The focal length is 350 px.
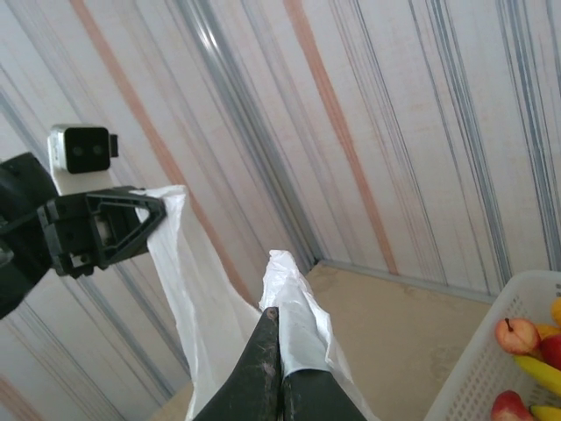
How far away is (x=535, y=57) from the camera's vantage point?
44.5 cm

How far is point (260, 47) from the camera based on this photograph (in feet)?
2.646

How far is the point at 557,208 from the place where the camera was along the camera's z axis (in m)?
0.519

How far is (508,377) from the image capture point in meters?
0.477

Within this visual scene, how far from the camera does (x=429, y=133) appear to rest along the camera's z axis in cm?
61.1

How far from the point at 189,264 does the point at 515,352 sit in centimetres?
44.7

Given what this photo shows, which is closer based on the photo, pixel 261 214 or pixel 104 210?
pixel 104 210

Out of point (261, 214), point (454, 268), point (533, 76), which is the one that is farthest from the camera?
point (261, 214)

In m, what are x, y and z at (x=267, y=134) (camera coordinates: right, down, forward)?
(-0.030, -0.207, 0.969)

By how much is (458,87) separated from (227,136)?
0.589 m

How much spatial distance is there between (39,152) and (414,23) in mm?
747

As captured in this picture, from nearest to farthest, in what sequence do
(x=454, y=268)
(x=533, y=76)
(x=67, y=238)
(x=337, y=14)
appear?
(x=67, y=238) → (x=533, y=76) → (x=337, y=14) → (x=454, y=268)

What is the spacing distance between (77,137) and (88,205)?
0.060 meters

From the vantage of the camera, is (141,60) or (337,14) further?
(141,60)

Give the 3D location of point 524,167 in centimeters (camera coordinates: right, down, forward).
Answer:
(37.6, -6.2, 52.2)

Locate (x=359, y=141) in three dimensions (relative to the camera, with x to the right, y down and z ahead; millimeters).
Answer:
(174, -142, 737)

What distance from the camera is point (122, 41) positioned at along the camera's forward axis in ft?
2.595

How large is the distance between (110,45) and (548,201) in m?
0.908

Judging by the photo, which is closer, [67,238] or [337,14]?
[67,238]

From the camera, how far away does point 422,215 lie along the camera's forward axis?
71.7 cm

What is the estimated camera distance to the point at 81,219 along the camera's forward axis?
0.971 ft

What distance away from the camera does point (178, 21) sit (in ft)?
2.824

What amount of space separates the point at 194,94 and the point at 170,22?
7.04 inches
